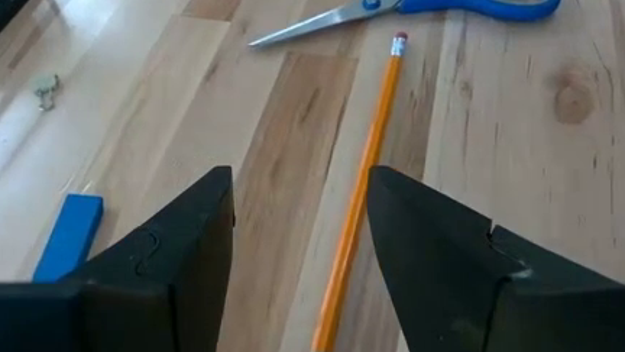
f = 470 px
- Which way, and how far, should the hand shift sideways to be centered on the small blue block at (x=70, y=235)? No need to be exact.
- I'd say 0.11 m left.
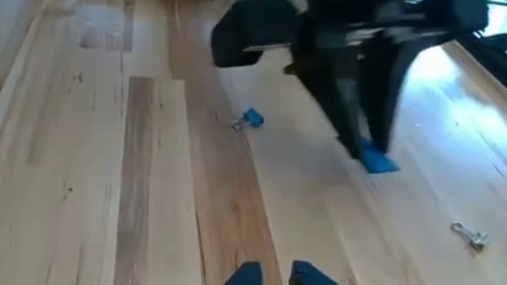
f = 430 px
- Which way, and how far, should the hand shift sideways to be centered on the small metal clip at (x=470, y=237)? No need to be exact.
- I'd say 0.14 m right.
